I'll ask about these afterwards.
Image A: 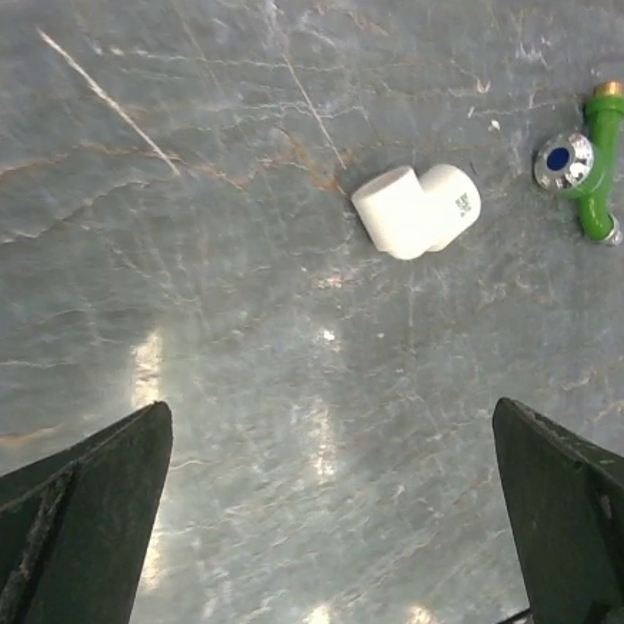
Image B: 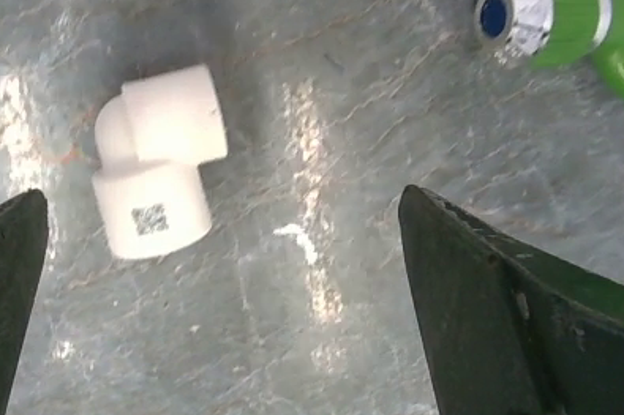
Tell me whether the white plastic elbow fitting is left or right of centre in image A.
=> Right
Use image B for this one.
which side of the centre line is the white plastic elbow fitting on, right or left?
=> Left
